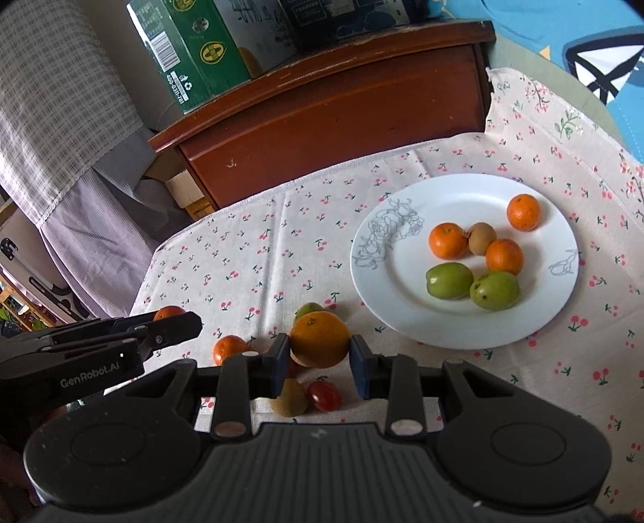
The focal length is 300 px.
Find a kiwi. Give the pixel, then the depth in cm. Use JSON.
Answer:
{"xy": [482, 238], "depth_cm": 20.9}

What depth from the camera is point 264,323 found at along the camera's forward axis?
0.271 meters

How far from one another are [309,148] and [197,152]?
0.162 meters

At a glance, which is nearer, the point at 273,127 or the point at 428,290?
the point at 428,290

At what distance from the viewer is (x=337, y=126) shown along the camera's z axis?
0.361m

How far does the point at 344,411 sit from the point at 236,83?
0.364 metres

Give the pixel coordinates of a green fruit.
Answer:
(308, 310)

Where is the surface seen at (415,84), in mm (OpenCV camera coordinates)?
(123, -235, 312)

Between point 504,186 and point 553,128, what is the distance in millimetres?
88

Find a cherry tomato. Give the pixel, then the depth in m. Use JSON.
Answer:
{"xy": [324, 396], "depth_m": 0.186}

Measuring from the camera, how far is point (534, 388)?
14.2cm

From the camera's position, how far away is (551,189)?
236 mm

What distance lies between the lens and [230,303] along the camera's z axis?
0.310 meters

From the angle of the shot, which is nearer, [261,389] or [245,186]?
[261,389]

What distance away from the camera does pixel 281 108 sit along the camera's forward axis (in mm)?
341

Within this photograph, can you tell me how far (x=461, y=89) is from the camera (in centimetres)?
30.9

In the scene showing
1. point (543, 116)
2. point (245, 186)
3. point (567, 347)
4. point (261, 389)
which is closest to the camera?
point (261, 389)

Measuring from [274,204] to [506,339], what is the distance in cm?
33.6

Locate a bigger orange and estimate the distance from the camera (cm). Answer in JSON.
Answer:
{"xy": [319, 339], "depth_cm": 13.7}

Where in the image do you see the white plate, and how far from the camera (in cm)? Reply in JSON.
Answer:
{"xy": [387, 278], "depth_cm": 24.3}

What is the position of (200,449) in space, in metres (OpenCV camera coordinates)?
(-0.023, 0.035, 0.048)

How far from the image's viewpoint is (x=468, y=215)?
10.20 inches
